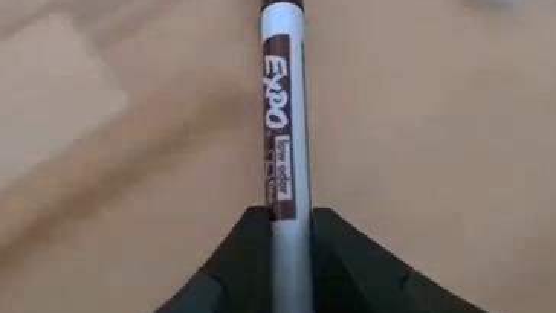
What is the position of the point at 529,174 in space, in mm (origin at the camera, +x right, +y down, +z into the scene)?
(65, 5, 132)

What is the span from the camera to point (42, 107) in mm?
130

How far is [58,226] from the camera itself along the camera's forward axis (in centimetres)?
11.8

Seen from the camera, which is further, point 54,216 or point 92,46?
point 92,46

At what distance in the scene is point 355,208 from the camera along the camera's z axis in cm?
12.5

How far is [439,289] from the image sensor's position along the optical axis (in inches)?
2.78

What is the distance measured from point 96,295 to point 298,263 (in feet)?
0.156

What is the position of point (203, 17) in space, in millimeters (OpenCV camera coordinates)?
(-22, -41, 145)

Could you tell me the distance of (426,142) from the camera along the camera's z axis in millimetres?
133

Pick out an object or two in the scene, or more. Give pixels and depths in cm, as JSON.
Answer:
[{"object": "thin white marker", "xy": [278, 161], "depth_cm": 11.3}]

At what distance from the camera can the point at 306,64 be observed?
5.53 inches

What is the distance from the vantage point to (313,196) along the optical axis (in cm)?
12.5

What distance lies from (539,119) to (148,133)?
4.17 inches

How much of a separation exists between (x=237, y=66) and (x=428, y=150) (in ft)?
0.186

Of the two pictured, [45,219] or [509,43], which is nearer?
[45,219]

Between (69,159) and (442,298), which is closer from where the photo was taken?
(442,298)

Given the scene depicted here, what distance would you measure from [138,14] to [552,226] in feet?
0.413

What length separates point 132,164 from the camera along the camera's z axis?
126 millimetres
